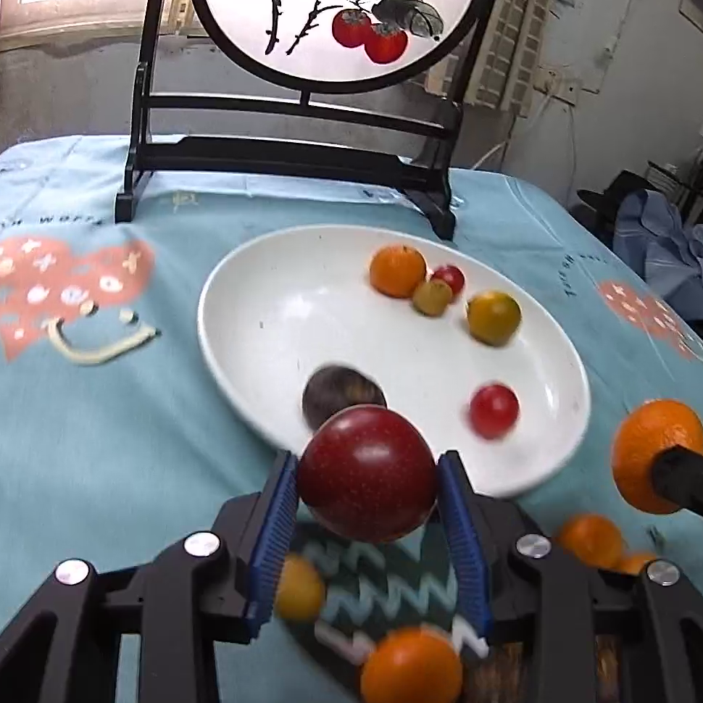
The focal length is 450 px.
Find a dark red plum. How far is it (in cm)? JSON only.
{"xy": [366, 474], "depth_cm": 10.5}
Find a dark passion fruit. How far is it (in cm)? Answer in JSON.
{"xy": [340, 392], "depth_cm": 22.3}
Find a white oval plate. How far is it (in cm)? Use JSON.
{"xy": [256, 315], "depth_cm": 28.9}
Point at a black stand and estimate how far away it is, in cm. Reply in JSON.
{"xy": [294, 162], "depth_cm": 45.7}
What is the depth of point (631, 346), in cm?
37.9
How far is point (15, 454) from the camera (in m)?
0.169
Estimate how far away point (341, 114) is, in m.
0.432
